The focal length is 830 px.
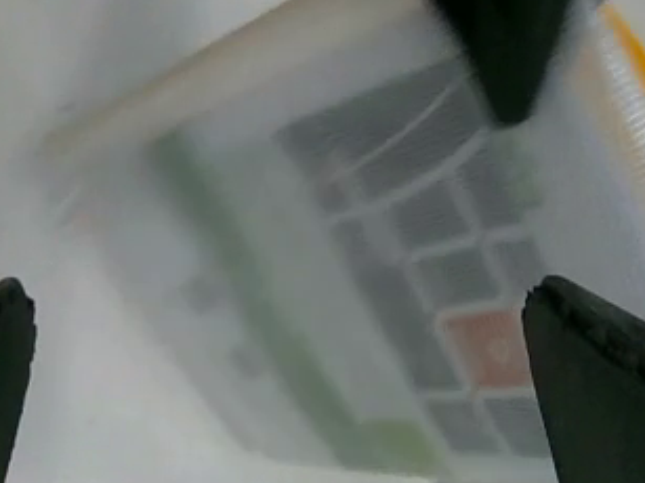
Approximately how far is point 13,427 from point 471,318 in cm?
23.1

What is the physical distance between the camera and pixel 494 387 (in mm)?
357

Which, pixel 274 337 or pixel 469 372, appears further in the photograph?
pixel 274 337

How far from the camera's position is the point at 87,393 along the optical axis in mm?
510

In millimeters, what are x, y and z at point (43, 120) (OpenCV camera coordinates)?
(-188, -81, 542)

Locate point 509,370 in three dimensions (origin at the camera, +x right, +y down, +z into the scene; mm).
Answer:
(76, 52, 344)

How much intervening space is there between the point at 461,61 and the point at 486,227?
67 mm

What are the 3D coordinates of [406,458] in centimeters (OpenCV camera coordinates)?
(4.3, 11.3, 44.4)

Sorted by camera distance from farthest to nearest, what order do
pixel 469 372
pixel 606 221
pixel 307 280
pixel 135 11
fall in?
pixel 135 11, pixel 307 280, pixel 469 372, pixel 606 221

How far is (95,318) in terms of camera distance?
52.4 centimetres

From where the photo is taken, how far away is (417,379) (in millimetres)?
392

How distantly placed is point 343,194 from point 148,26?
1.036ft

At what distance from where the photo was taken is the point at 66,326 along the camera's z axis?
51.5cm

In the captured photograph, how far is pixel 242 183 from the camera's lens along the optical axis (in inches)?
14.83

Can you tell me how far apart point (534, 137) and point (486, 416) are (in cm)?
15.4

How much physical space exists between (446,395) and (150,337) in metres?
0.225

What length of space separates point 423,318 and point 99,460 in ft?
0.812

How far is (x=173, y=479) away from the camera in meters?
0.518

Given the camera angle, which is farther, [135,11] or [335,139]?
[135,11]

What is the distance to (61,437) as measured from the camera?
0.497m

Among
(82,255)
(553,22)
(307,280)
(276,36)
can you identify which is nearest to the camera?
(553,22)

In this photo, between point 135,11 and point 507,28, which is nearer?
point 507,28

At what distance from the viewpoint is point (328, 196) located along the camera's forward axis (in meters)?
0.350
